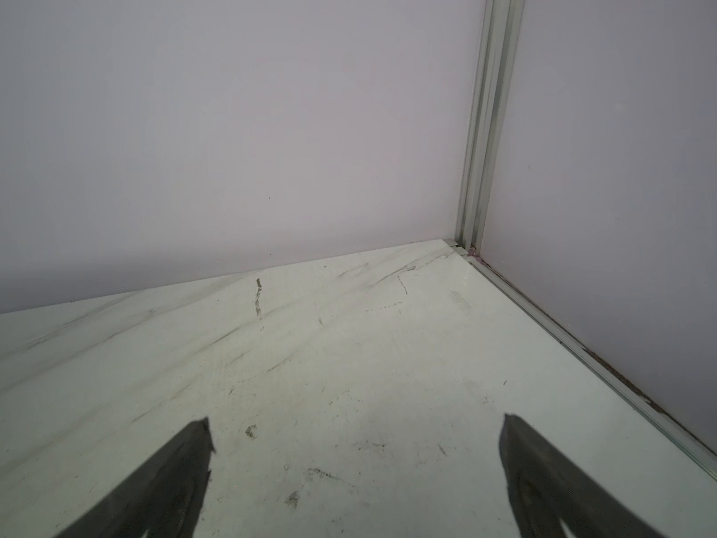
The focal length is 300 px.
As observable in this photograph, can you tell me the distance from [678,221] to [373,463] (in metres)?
0.30

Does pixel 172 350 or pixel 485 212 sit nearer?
pixel 172 350

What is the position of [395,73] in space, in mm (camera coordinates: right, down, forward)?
(45, -227, 369)

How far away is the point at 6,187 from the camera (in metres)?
0.31

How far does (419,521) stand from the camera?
0.588ft

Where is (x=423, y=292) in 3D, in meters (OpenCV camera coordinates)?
(0.076, 0.025, 0.360)

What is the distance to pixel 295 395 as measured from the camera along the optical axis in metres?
0.25

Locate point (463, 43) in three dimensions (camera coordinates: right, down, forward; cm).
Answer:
(13.2, -26.7, 37.6)

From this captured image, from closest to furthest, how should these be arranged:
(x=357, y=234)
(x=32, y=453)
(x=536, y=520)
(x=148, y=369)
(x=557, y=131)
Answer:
(x=536, y=520)
(x=32, y=453)
(x=148, y=369)
(x=557, y=131)
(x=357, y=234)

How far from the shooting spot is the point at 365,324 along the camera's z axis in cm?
31.6

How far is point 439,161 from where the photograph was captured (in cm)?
44.2

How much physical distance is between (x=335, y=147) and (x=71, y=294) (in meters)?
0.38

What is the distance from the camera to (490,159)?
1.409 ft

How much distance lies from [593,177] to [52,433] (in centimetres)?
51.5

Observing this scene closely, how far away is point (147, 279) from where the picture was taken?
39.7 cm

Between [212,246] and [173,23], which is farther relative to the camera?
[212,246]

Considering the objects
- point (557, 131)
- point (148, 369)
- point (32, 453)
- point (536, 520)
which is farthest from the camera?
point (557, 131)

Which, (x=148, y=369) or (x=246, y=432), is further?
(x=148, y=369)

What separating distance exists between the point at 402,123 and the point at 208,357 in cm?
34.9

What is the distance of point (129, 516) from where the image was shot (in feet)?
0.20

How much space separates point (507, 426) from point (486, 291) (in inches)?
11.26

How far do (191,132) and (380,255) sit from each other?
273mm

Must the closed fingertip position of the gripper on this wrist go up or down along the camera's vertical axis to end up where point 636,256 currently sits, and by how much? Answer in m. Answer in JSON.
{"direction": "up", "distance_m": 0.059}

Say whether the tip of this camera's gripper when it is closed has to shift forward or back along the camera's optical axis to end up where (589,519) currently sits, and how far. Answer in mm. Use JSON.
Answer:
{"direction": "back", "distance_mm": 34}

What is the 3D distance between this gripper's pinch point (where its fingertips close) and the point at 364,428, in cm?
14.3

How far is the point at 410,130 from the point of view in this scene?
40.8 cm

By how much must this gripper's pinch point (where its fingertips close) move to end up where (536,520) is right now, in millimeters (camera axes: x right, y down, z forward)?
(50, 13, -15)
